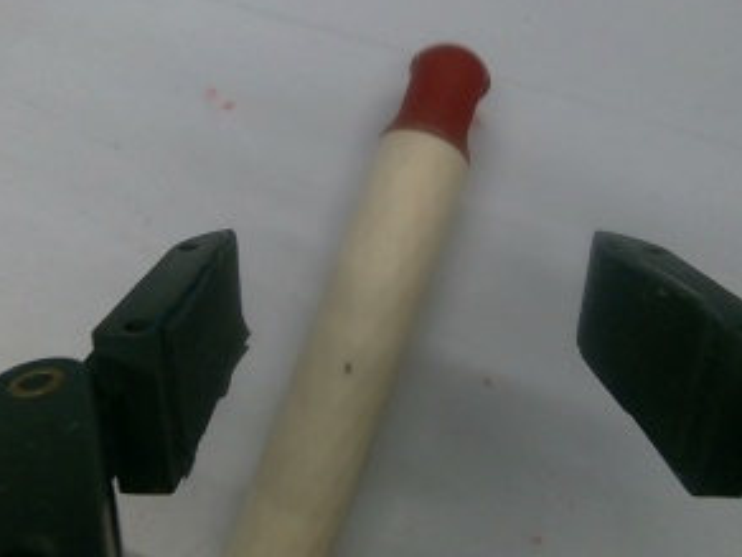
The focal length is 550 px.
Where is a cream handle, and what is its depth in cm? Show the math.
Pixel: (364, 329)
Edges: (323, 292), (413, 326)
Apparent size = √((413 − 323)² + (326 − 292)²) = 96 px
True size ≈ 2.3 cm
Depth = focal length × true size ÷ apparent size = 550 × 2.3 ÷ 96 = 13.2 cm
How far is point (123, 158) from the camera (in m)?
0.150
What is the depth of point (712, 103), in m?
0.168
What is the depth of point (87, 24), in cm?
16.3
